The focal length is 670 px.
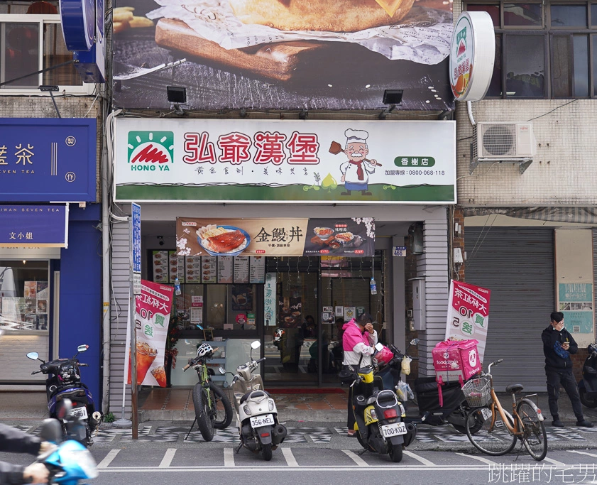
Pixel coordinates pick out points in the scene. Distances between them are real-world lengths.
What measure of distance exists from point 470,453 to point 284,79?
268 inches

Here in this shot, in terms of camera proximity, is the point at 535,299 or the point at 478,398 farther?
the point at 535,299

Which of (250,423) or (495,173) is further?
(495,173)

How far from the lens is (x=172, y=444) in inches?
385

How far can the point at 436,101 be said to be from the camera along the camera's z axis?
39.0 feet

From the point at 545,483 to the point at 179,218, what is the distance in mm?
7242

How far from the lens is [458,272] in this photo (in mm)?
12227

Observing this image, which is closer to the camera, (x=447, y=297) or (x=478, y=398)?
(x=478, y=398)

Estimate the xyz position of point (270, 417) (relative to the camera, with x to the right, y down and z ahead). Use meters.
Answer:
(-0.36, 2.28, 8.72)

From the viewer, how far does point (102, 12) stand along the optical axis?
36.3 feet

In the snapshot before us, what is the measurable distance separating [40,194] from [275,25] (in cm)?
499

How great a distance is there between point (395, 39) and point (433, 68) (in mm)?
860

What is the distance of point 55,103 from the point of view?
11.3 meters

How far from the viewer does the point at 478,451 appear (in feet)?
30.5

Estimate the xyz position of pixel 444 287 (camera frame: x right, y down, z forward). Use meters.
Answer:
(2.63, 0.81, 12.07)

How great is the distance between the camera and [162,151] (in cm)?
1159

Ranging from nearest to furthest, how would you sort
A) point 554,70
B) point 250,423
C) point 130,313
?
point 250,423 → point 130,313 → point 554,70

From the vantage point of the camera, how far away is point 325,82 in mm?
11789

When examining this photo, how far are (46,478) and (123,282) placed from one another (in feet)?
24.3

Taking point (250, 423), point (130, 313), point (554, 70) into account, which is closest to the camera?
point (250, 423)

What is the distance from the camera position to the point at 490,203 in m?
12.1

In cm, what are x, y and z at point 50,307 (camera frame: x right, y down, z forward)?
(-486, 128, 1308)

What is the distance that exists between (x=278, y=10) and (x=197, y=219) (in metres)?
3.95
